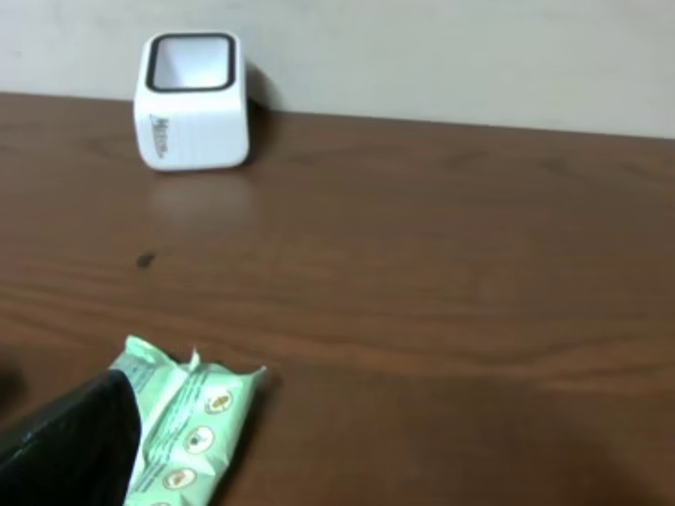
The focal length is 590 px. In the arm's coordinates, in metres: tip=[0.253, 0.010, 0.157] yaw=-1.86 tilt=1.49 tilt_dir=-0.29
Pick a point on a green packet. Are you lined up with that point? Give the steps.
Green packet: pixel (194, 397)
Going straight down, the gripper lands: below the picture
Offset right in the picture ≈ -0.102 m
Offset up in the picture ≈ 0.124 m
Picture right, in the arm's axes = (cos(yaw), sin(yaw)) = (cos(-1.86), sin(-1.86)) = (-0.285, -0.958)
Picture up, in the arm's axes = (-sin(yaw), cos(yaw)) = (0.958, -0.285)
Move = offset right * picture right + offset up * picture up = -0.102 * (-0.285, -0.958) + 0.124 * (0.958, -0.285) = (0.148, 0.062) m
Target = tip + move = (0.253, 0.010) + (0.148, 0.062) = (0.401, 0.072) m
Distance to move = sqrt(0.148^2 + 0.062^2) = 0.160 m
Lined up (within 0.02 m)? 0.160 >= 0.02, so no
